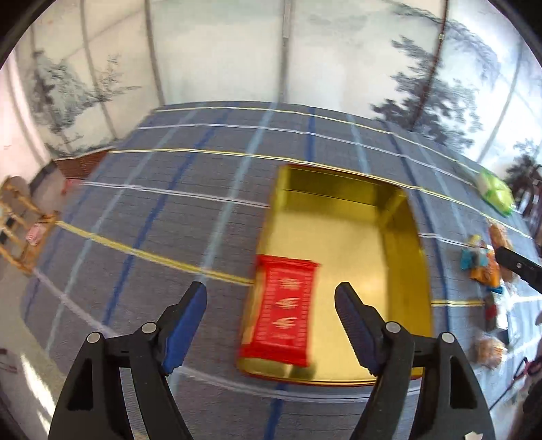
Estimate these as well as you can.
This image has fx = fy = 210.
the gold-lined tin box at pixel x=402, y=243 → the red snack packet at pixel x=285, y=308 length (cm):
17.3
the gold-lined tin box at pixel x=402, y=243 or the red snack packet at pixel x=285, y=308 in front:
red snack packet
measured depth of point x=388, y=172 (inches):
13.5
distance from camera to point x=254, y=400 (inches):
5.4
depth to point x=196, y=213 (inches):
10.5
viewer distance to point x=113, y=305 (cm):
18.1
